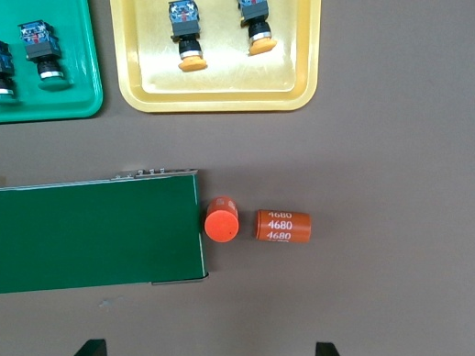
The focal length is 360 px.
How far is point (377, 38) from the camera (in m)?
0.487
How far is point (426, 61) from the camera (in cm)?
49.9
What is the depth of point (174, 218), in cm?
48.8
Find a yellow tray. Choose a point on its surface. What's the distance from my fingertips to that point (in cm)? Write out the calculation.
Where the fingertips would meet: at (214, 351), depth ≈ 16.4 cm
Yellow tray: at (275, 80), depth ≈ 50.1 cm
Forward = object depth - fingertip depth = 50.1 - 16.4 = 33.7 cm
Right of the fingertips ≈ 6.4 cm
Down from the fingertips ≈ -26.0 cm
Distance = sqrt(forward^2 + right^2 + down^2) = sqrt(33.7^2 + 6.4^2 + (-26.0)^2) = 43.0 cm
